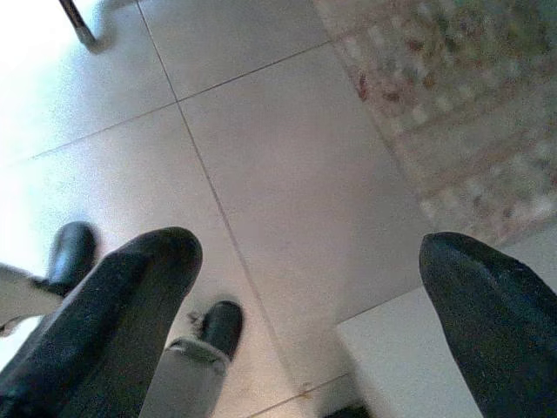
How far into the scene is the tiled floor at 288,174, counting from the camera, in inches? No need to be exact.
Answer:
About 26 inches.
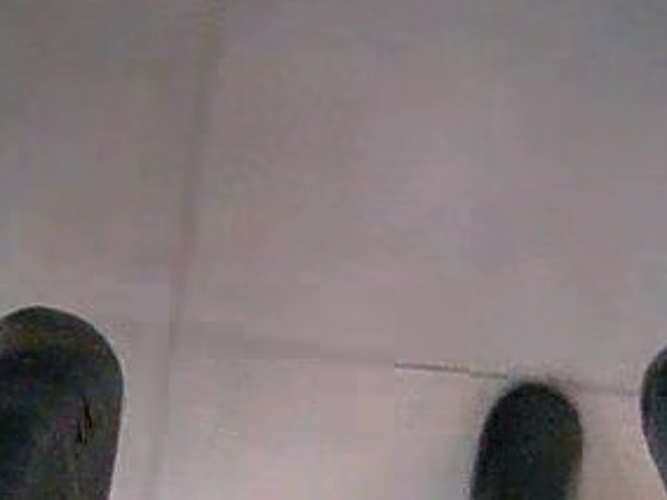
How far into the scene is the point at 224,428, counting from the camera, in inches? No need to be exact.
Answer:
About 27 inches.
